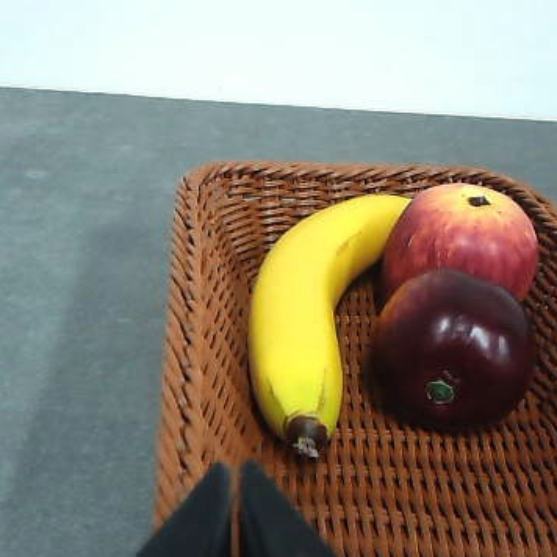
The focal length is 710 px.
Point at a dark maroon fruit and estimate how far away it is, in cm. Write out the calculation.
Location: (454, 357)
Endpoints: (376, 333), (531, 367)
Span in the image = √((531 - 376)² + (367 - 333)²) = 159 px
Real span ≈ 6.0 cm
Distance = focal length × real span / span in the image = 710 × 6.0 / 159 = 26.8 cm
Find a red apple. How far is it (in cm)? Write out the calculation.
Location: (468, 229)
Endpoints: (389, 240), (536, 242)
Span in the image = √((536 - 389)² + (242 - 240)²) = 147 px
Real span ≈ 6.5 cm
Distance = focal length × real span / span in the image = 710 × 6.5 / 147 = 31.4 cm
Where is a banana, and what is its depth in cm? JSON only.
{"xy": [309, 268], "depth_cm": 31.9}
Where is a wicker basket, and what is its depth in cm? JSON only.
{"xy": [548, 539], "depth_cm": 25.2}
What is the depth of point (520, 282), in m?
0.32
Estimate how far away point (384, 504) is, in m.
0.26
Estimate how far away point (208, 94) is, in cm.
68.9
